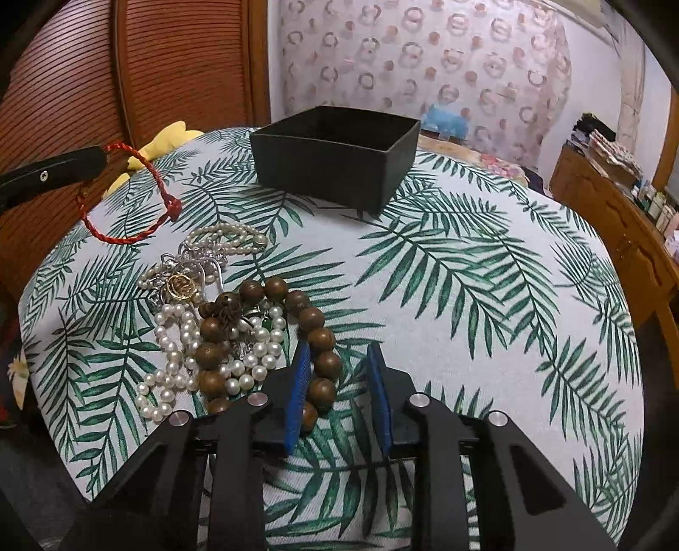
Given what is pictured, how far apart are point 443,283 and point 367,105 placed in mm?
2125

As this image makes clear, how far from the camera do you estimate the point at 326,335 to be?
0.124 m

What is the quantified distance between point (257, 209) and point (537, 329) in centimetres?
23.8

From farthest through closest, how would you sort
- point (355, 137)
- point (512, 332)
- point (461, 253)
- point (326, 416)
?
point (355, 137) → point (461, 253) → point (512, 332) → point (326, 416)

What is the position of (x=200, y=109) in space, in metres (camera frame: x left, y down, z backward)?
(0.609, -0.782, -0.842)

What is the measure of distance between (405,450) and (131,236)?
0.917 feet

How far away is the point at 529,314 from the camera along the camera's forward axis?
145mm

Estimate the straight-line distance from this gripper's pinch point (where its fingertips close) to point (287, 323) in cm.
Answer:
3.5

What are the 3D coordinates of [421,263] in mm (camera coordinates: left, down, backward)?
(-57, -15, -172)

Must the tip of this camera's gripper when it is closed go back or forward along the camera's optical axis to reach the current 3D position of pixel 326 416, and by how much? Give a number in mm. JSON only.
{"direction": "back", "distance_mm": 19}

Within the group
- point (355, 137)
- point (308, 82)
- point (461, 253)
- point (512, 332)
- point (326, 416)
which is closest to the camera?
point (326, 416)

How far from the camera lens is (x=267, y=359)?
0.402 feet

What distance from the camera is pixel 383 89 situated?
1.576 metres

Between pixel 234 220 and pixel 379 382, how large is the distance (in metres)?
0.178

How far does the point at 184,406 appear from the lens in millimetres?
109

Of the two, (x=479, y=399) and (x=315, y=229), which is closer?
(x=479, y=399)

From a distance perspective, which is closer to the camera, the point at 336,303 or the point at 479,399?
the point at 479,399

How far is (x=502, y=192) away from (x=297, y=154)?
235mm

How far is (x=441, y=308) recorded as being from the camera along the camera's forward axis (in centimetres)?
14.9

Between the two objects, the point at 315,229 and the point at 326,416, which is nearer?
the point at 326,416

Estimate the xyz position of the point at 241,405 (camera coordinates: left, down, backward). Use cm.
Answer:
(3.1, 3.8, -7.3)

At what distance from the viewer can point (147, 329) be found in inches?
5.37

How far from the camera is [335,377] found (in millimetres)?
119

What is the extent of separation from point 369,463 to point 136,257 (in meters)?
0.232

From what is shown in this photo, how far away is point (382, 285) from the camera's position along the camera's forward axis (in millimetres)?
160

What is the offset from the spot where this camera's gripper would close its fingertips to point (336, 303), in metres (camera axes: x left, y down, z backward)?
(0.002, -0.026, -0.023)

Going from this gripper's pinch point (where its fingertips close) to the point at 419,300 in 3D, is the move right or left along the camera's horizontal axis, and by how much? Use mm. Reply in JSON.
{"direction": "right", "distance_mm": 48}
